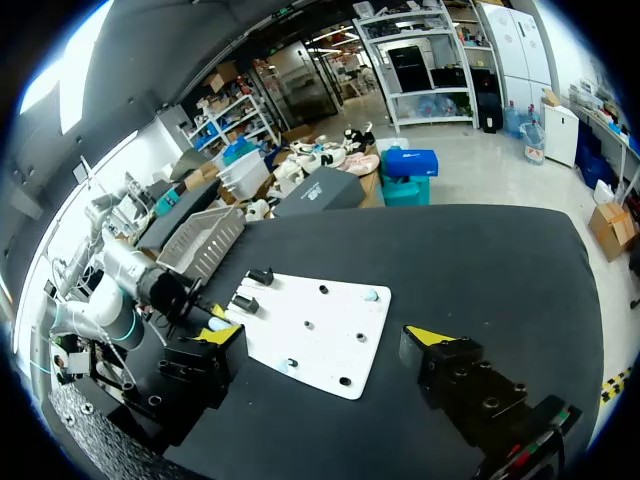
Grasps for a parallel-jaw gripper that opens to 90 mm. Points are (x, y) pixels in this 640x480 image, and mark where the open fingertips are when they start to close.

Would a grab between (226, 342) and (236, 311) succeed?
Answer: No

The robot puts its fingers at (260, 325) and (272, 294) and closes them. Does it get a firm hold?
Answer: No

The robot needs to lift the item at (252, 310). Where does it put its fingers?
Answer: [[245, 323], [257, 292]]

